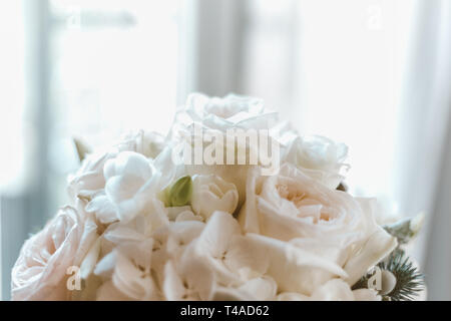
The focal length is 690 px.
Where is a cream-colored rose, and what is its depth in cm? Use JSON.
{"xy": [311, 230], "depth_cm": 39.4}
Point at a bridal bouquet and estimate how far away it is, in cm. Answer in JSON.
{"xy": [216, 221], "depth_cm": 40.3}
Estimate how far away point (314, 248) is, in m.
0.395
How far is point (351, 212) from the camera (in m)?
0.415
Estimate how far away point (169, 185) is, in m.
0.428
